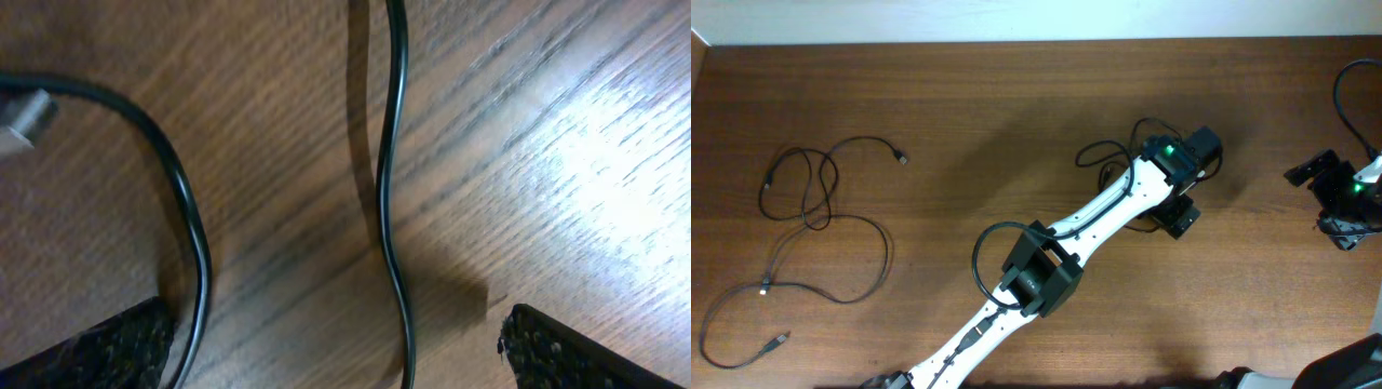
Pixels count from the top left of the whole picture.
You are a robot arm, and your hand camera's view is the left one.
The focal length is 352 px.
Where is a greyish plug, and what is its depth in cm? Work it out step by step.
Location: (21, 114)
Opposite edges: (29, 91), (29, 148)
Apparent span = 148 − 91 = 57 px
Real span ≈ 1.3 cm
Depth = focal length × real span ÷ apparent span = 352 × 1.3 ÷ 57 = 8.0 cm
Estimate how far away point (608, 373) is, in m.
0.062
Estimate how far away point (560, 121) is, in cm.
8.8
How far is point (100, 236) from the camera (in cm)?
9.0
